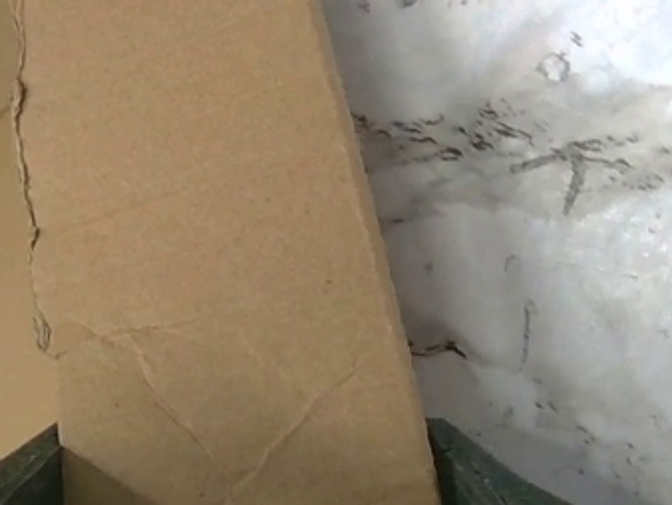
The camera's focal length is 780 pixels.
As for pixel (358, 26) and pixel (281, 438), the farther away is pixel (358, 26).
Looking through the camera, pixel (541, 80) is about 164 millimeters away.
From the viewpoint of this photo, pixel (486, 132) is 169 millimeters away.
